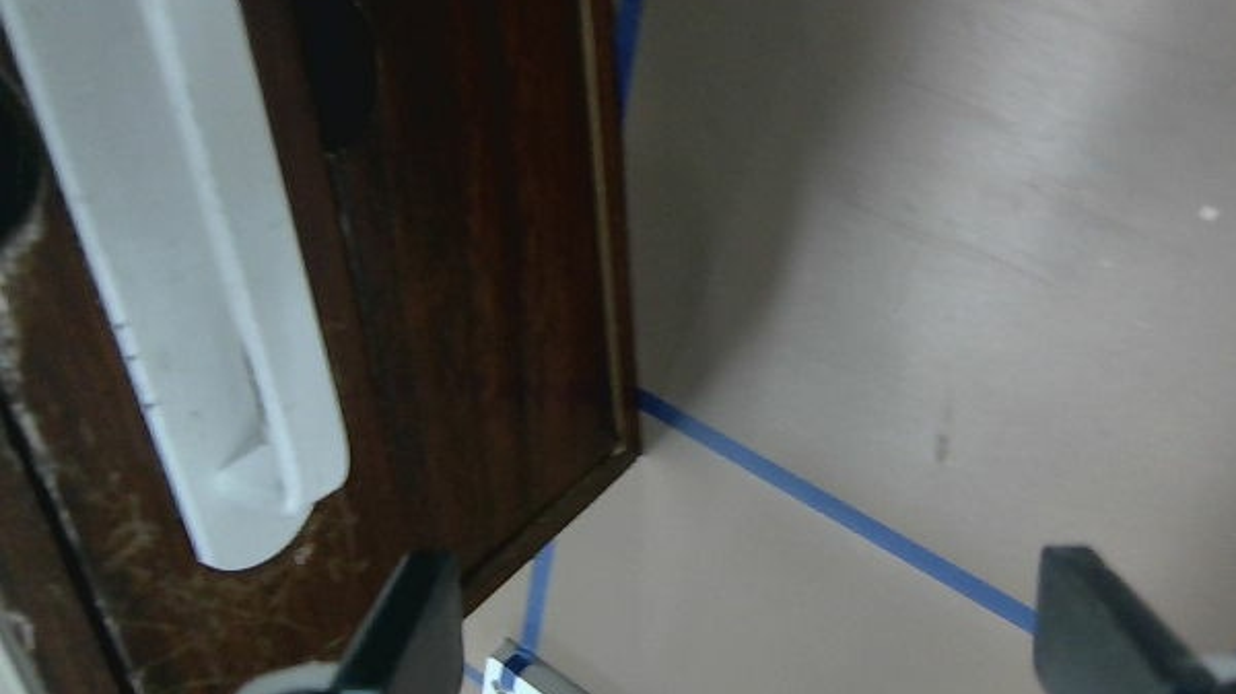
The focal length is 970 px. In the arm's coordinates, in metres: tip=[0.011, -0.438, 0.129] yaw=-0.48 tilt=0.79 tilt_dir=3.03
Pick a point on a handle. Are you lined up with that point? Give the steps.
Handle: at (184, 215)
Spot straight below the gripper: (1116, 289)
Offset right in the picture ≈ -0.103 m
Offset up in the picture ≈ 0.048 m
Picture right, in the arm's axes = (cos(yaw), sin(yaw)) = (cos(-0.48), sin(-0.48)) = (0.887, -0.462)
Picture up, in the arm's axes = (-sin(yaw), cos(yaw)) = (0.462, 0.887)
Move = offset right × picture right + offset up × picture up = -0.103 × (0.887, -0.462) + 0.048 × (0.462, 0.887) = (-0.069, 0.090) m
New position = tip + move = (0.011, -0.438) + (-0.069, 0.090) = (-0.058, -0.348) m
Distance to move = √((-0.069)² + 0.090²) = 0.113 m
Lined up (within 0.02 m)? 0.113 ≥ 0.02, so no
